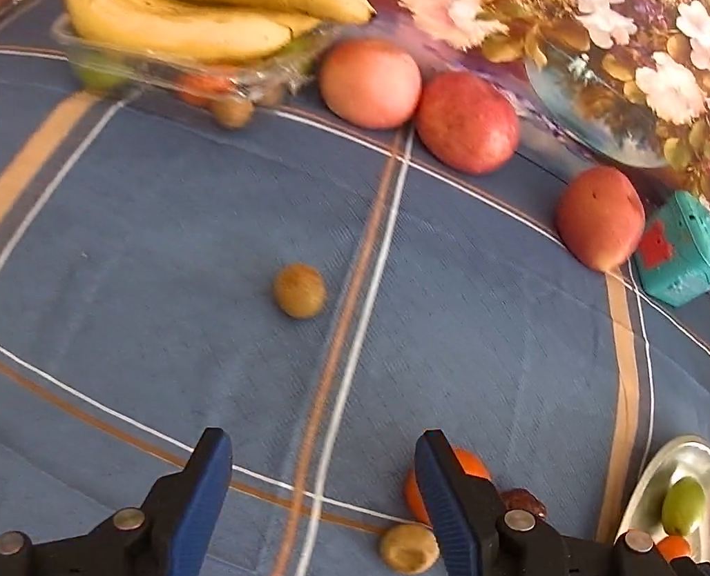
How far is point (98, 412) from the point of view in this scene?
0.16 metres

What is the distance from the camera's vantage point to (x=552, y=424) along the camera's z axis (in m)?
0.23

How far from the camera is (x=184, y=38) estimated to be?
0.20 metres

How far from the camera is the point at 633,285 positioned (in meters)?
0.32

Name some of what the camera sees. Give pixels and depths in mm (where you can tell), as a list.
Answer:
- smooth tangerine (471,468)
- wrinkled dark date (523,503)
- small tan round fruit (409,546): 158 mm

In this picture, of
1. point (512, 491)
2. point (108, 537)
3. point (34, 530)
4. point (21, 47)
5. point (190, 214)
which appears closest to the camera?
point (108, 537)

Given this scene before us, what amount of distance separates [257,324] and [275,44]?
0.565 feet

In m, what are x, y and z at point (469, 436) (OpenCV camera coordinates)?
(0.062, 0.077, 0.209)

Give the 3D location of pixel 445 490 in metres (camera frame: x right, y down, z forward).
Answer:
(0.021, 0.045, 0.086)

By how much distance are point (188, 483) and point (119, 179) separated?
0.650 feet

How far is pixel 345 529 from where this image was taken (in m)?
0.17

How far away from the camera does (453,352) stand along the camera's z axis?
227mm

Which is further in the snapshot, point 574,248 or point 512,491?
point 574,248

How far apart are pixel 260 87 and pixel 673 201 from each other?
353 mm

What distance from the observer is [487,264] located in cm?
26.3

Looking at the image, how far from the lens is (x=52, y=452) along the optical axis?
5.58 inches

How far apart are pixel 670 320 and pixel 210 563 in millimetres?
421

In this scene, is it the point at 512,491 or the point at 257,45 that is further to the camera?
the point at 257,45
